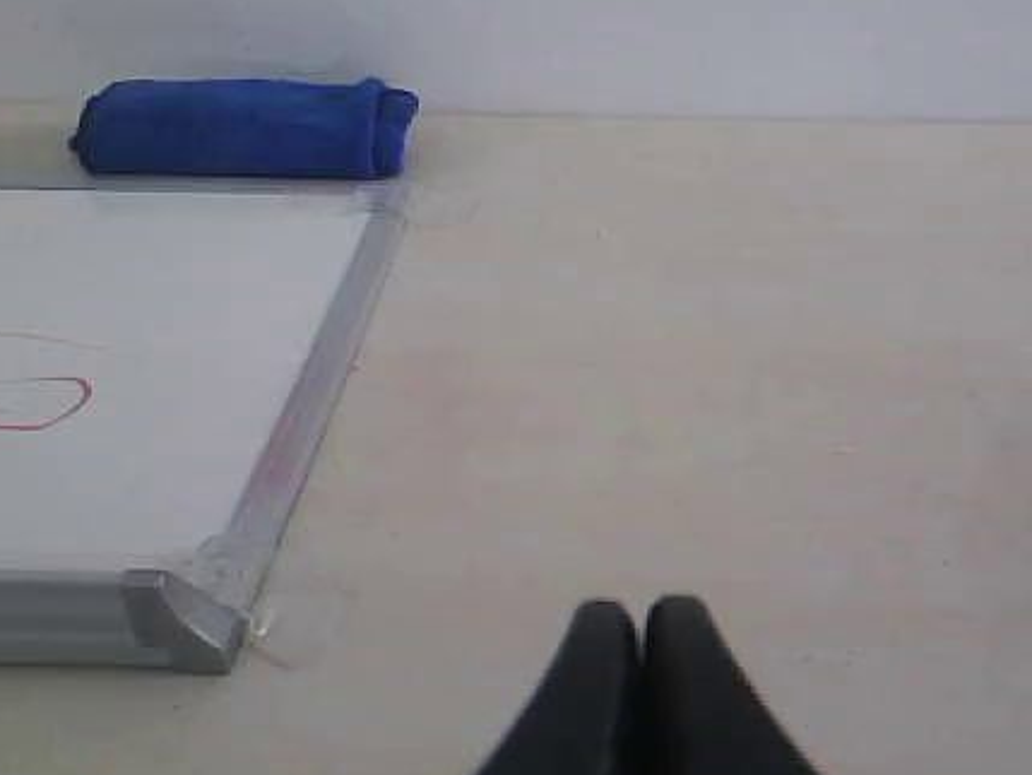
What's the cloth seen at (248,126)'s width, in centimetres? 5.0
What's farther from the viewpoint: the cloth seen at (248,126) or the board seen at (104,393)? cloth
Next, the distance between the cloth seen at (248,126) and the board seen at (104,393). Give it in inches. 7.3
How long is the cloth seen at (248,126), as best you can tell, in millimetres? 160
